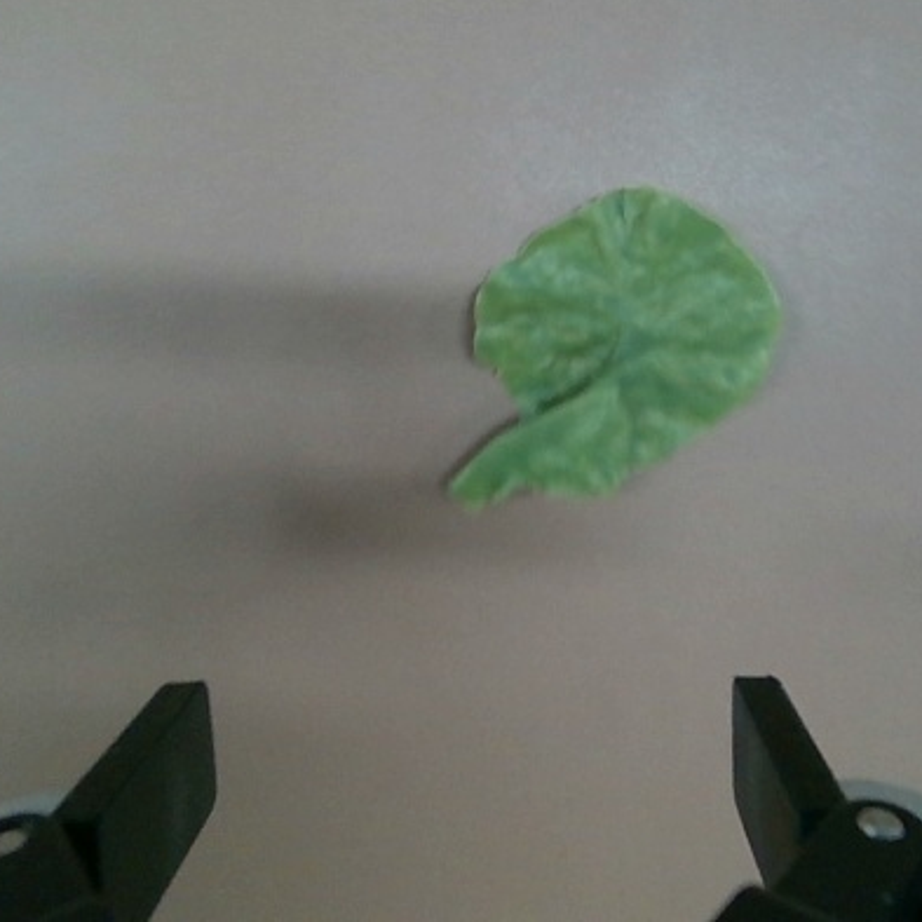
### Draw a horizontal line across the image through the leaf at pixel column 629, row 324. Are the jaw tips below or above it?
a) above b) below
b) below

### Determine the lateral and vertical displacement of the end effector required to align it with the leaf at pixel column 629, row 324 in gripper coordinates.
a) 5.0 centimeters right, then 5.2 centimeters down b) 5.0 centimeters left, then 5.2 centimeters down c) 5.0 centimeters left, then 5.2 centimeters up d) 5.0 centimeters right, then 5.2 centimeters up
d) 5.0 centimeters right, then 5.2 centimeters up

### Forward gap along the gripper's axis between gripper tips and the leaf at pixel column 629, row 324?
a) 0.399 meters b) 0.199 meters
b) 0.199 meters

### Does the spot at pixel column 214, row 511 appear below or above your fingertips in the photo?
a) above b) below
a) above

